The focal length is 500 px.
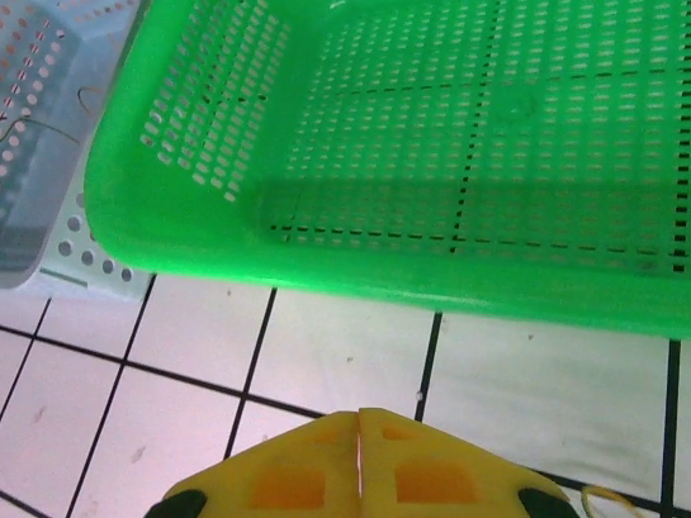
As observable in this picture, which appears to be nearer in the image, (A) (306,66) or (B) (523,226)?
(B) (523,226)

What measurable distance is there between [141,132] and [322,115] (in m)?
0.11

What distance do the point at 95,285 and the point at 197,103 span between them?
0.408 ft

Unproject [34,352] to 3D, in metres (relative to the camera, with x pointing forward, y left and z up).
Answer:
(0.364, 0.227, -0.068)

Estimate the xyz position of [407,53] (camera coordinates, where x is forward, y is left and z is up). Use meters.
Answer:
(0.309, -0.039, 0.128)

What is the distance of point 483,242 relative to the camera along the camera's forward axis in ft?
0.81

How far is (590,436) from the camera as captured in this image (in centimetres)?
20.3

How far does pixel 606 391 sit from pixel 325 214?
0.17 metres

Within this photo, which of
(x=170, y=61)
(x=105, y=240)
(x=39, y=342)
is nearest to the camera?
(x=105, y=240)

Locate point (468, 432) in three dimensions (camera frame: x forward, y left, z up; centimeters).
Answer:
(22.3, -5.5, -7.7)

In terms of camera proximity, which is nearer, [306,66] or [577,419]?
[577,419]

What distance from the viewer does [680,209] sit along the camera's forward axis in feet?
0.71

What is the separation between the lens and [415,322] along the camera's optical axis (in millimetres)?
251

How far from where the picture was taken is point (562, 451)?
0.20 meters

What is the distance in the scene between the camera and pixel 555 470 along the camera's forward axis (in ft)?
0.67

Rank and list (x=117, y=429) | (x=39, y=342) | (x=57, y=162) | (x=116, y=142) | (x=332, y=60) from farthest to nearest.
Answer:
(x=57, y=162) → (x=39, y=342) → (x=332, y=60) → (x=117, y=429) → (x=116, y=142)

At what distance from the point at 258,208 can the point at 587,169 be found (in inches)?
7.36

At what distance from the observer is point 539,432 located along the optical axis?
0.21 meters

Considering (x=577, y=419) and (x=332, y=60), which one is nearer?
(x=577, y=419)

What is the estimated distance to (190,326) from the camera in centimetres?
31.1

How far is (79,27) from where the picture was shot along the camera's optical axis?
47.8cm

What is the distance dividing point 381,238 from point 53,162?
327 mm

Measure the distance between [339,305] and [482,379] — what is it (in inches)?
3.33
